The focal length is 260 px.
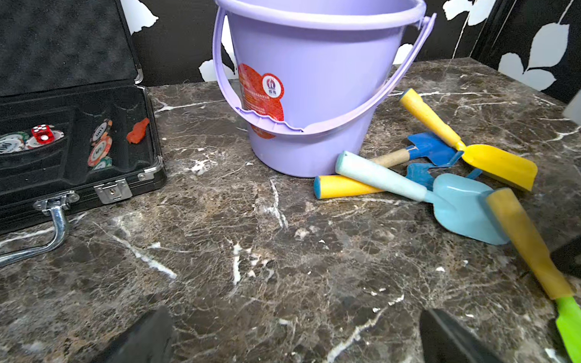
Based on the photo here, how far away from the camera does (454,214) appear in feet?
0.933

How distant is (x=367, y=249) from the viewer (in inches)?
10.24

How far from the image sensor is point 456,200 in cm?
29.2

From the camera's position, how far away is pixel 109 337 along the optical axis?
0.198m

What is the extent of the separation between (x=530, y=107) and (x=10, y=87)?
2.814 feet

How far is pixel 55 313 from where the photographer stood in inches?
8.19

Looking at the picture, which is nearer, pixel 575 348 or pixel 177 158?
pixel 575 348

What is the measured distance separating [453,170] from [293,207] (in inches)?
9.14

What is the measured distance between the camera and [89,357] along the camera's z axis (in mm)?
189

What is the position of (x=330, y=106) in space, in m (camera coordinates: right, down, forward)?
(0.039, -0.068, 0.245)

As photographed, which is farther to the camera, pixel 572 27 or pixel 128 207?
pixel 572 27

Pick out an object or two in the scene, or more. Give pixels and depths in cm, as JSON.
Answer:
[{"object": "lavender bucket", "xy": [330, 70], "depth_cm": 21.9}, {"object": "blue spade", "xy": [431, 148], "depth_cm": 36.7}]

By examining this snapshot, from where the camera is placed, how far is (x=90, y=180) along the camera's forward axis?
0.259 metres

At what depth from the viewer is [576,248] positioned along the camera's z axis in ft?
0.630

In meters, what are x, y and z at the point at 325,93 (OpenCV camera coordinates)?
(0.033, -0.077, 0.235)

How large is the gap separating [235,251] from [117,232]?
0.400 ft

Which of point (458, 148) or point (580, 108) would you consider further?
point (458, 148)

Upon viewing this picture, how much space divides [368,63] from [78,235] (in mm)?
315
